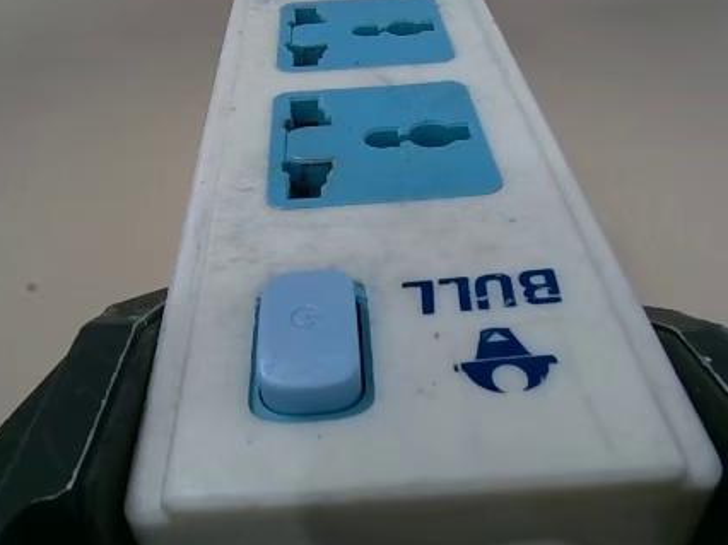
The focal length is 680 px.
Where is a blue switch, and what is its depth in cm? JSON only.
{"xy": [308, 361], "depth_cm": 6.5}
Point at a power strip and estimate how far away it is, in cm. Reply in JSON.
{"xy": [416, 381], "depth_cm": 6.6}
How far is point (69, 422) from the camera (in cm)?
6.2
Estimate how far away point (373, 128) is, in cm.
10.2
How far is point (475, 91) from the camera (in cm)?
11.0
